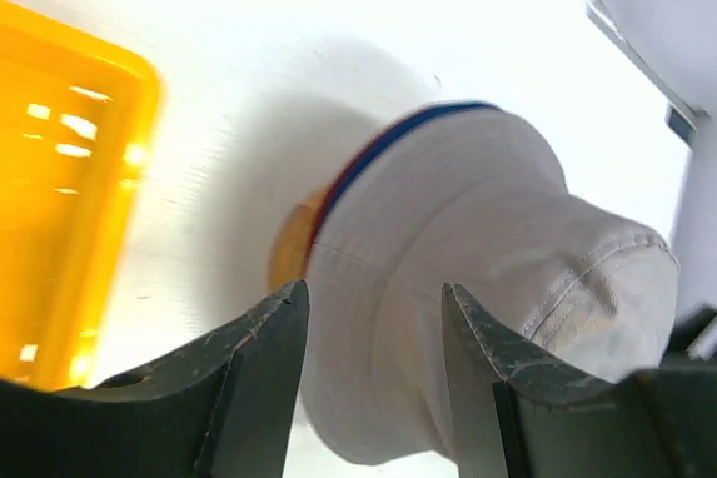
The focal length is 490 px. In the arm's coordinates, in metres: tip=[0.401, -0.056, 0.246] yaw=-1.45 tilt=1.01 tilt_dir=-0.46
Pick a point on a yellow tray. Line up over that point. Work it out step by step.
Yellow tray: pixel (63, 185)
Where the gripper would land: (156, 236)
Error right in the image ≈ -0.050 m
Error up in the image ≈ 0.033 m
Image right, in the arm's axes = (cos(yaw), sin(yaw)) = (cos(-1.45), sin(-1.45)) = (0.121, -0.993)
Image up, in the arm's axes = (-sin(yaw), cos(yaw)) = (0.993, 0.121)
Move = error right × image right + error up × image up = -0.050 × (0.121, -0.993) + 0.033 × (0.993, 0.121) = (0.027, 0.054) m
Target = tip + move = (0.401, -0.056) + (0.027, 0.054) = (0.428, -0.002) m
Distance to move = √(0.027² + 0.054²) = 0.060 m
Lined up to begin with (within 0.02 m)? 0.060 ≥ 0.02, so no
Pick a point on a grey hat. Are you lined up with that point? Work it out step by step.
Grey hat: pixel (501, 245)
Where the gripper would land: (156, 236)
Error right in the image ≈ 0.098 m
Error up in the image ≈ 0.005 m
Image right, in the arm's axes = (cos(yaw), sin(yaw)) = (cos(-1.45), sin(-1.45)) = (0.121, -0.993)
Image up, in the arm's axes = (-sin(yaw), cos(yaw)) = (0.993, 0.121)
Move = error right × image right + error up × image up = 0.098 × (0.121, -0.993) + 0.005 × (0.993, 0.121) = (0.017, -0.097) m
Target = tip + move = (0.401, -0.056) + (0.017, -0.097) = (0.418, -0.153) m
Distance to move = √(0.017² + (-0.097)²) = 0.098 m
Lined up (within 0.02 m)? 0.098 ≥ 0.02, so no
